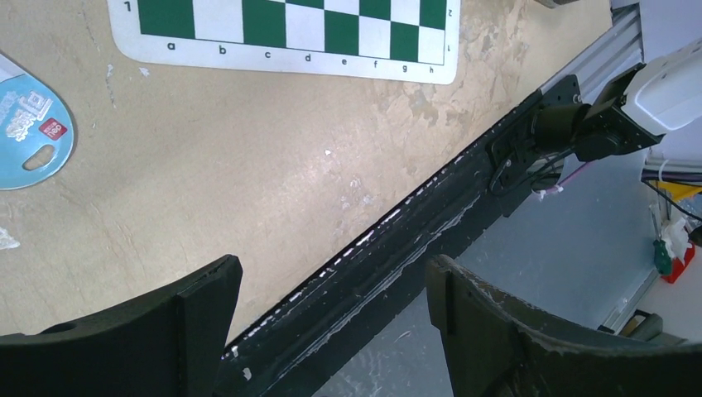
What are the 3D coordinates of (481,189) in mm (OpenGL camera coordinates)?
(163, 16, -464)

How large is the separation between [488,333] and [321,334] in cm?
32.1

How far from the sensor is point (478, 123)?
1.475 feet

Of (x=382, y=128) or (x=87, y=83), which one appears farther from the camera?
(x=382, y=128)

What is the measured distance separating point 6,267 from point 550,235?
25.10 inches

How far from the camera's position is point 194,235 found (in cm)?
30.4

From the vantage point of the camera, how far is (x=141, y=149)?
27.2cm

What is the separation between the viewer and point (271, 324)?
35.3 centimetres

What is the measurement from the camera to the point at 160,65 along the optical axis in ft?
0.88

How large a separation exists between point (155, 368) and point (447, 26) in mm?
420

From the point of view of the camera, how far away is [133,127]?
0.876ft

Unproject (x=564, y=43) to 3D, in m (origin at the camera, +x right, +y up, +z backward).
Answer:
(0.299, 0.229, -0.507)

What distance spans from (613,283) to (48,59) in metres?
0.89

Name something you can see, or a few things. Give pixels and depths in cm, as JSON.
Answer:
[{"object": "blue card", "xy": [30, 125], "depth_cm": 23.6}]

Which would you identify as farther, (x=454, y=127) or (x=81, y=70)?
(x=454, y=127)

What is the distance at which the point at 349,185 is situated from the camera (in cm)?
37.1

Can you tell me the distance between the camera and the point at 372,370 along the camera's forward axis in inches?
16.70

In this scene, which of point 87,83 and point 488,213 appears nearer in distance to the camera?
point 87,83
